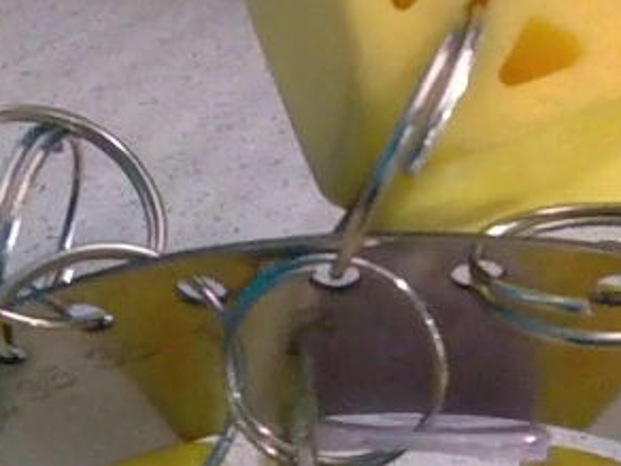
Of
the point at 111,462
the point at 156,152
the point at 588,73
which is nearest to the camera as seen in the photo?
the point at 588,73

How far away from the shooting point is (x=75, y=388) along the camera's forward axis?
0.258 feet

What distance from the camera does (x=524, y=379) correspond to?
0.244 feet

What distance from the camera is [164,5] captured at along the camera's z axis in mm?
643

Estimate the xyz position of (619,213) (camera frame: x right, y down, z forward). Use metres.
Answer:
(0.027, -0.002, 0.072)

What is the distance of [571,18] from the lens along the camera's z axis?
0.205 ft

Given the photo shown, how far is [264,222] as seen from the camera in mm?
424

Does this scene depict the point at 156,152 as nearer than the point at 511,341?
No

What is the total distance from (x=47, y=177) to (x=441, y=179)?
400 millimetres

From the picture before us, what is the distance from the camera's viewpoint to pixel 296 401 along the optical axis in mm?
75

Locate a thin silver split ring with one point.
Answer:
(405, 145)

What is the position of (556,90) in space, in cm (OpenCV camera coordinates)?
(1.9, -1.1, 6.2)

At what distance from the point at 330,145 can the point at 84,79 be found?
49.2 cm

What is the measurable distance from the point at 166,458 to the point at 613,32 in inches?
2.28

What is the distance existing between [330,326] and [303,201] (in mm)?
373

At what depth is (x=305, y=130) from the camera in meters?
0.074

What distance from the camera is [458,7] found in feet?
0.205
